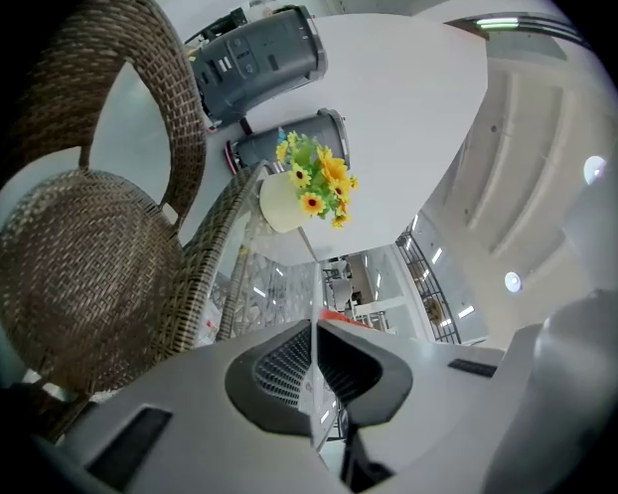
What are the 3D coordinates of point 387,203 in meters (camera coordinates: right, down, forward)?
(1.355, -0.755, 2.342)

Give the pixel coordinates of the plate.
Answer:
[313, 393]

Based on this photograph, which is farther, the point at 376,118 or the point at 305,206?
the point at 376,118

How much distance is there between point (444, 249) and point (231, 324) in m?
7.210

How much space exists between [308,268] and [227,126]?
161.2 cm

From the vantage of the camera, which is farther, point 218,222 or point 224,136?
point 224,136

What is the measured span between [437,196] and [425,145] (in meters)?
5.146

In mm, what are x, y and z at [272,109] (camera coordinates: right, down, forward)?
(-394, -1472, 1252)

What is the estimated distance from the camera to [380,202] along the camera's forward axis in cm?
232.4

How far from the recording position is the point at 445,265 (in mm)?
4831

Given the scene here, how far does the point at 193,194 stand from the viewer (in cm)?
27.2

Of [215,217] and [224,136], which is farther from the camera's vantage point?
[224,136]

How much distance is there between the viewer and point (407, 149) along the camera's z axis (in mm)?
1601

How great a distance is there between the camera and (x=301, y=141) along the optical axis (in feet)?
0.714

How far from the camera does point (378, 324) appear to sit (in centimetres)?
397.5

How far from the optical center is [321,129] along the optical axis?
0.965 meters

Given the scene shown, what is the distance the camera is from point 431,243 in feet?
17.872

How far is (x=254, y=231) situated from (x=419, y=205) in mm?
3129
